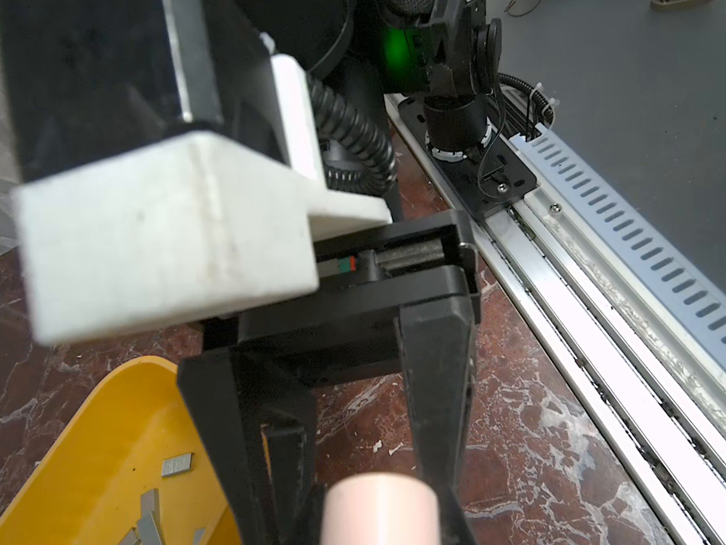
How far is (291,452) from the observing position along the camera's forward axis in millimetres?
154

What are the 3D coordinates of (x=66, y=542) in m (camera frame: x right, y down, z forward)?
(-0.242, 0.207, 0.343)

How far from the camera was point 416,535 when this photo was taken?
0.067m

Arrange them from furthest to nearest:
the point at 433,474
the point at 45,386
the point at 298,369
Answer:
the point at 45,386
the point at 298,369
the point at 433,474

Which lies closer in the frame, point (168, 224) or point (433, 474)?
point (168, 224)

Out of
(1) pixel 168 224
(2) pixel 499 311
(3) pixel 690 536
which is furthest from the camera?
(2) pixel 499 311

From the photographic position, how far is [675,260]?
309 mm

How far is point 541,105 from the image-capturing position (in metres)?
0.436

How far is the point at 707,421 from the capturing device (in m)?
0.253

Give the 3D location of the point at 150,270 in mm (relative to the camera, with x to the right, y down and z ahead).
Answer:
(-26, 0, 51)

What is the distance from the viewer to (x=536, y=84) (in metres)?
0.456

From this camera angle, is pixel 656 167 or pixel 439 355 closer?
pixel 439 355

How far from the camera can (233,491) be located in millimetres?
119

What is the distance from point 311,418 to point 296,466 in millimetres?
20

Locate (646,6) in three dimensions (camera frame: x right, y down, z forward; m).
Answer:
(0.338, -0.296, 0.462)

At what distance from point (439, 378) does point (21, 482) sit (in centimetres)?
48.2

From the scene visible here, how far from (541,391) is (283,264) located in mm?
287

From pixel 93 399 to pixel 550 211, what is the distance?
0.420 meters

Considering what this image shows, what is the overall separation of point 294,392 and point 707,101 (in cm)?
46.3

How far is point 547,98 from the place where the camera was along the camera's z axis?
43.9 cm

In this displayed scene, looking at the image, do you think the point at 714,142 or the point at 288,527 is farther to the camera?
the point at 714,142

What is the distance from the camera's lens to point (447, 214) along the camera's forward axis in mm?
124

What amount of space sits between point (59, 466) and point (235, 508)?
30.2 cm
